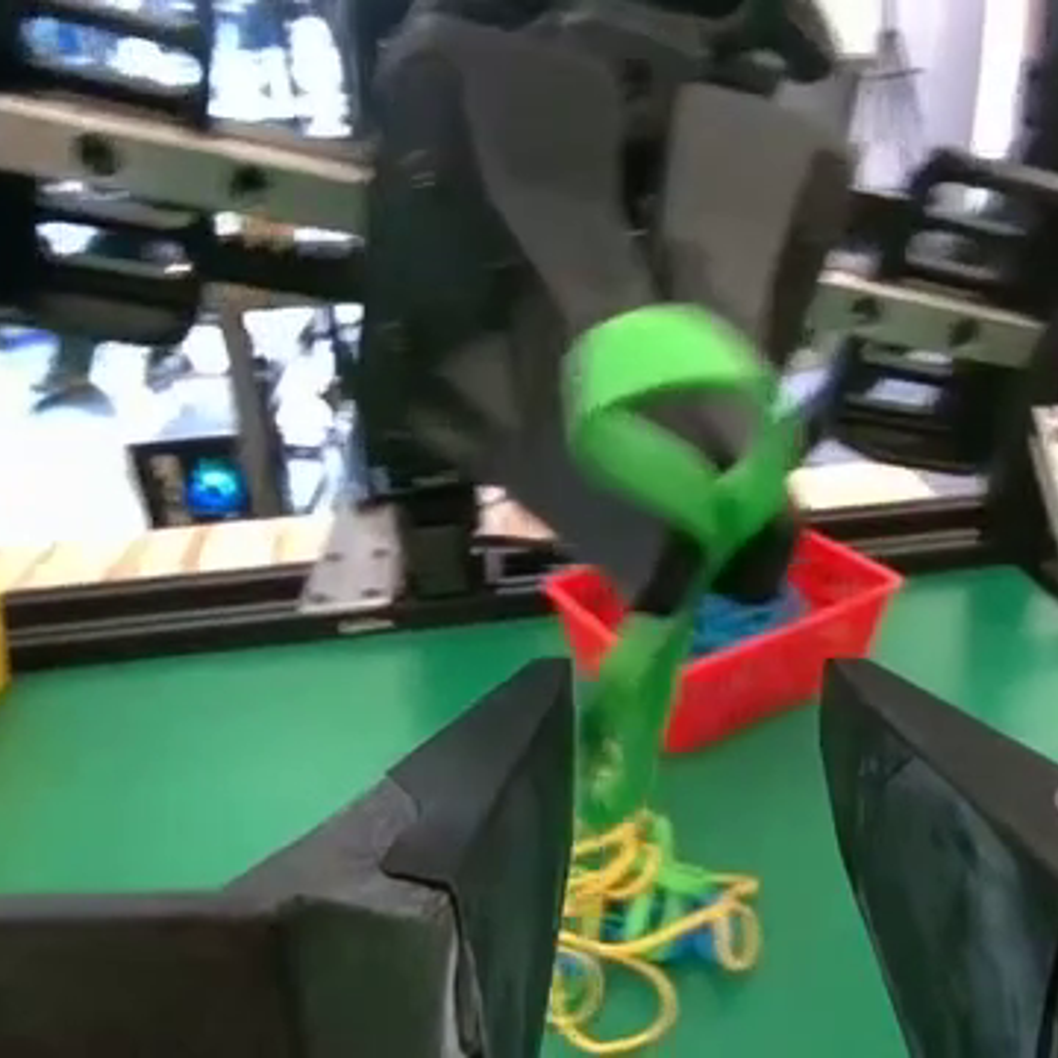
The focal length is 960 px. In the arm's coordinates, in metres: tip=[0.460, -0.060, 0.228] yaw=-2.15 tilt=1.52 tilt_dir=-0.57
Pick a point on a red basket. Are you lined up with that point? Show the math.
Red basket: pixel (759, 677)
Spot straight below the gripper: (696, 704)
Offset right in the image ≈ 0.053 m
Offset up in the image ≈ 0.300 m
Image right, in the arm's axes = (cos(yaw), sin(yaw)) = (cos(-2.15), sin(-2.15)) = (-0.547, -0.837)
Image up, in the arm's axes = (-sin(yaw), cos(yaw)) = (0.837, -0.547)
Move = offset right × image right + offset up × image up = 0.053 × (-0.547, -0.837) + 0.300 × (0.837, -0.547) = (0.222, -0.208) m
New position = tip + move = (0.460, -0.060) + (0.222, -0.208) = (0.682, -0.268) m
Length of the move = √(0.222² + (-0.208)²) = 0.304 m
Lined up (within 0.02 m)? 0.304 ≥ 0.02, so no
